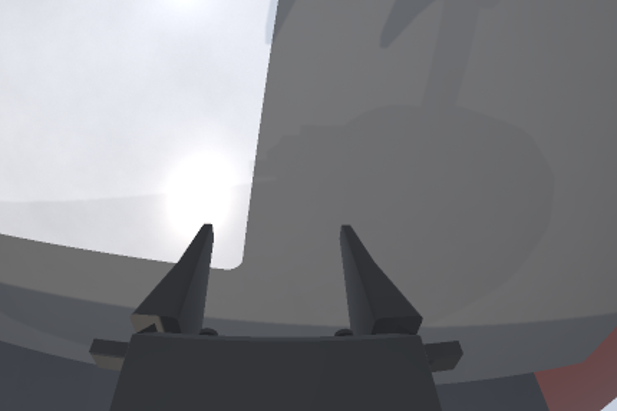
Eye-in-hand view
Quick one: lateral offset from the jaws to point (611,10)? 22 cm to the right
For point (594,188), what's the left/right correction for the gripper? 26 cm to the right
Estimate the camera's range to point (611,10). 16 cm
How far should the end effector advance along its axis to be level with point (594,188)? 8 cm
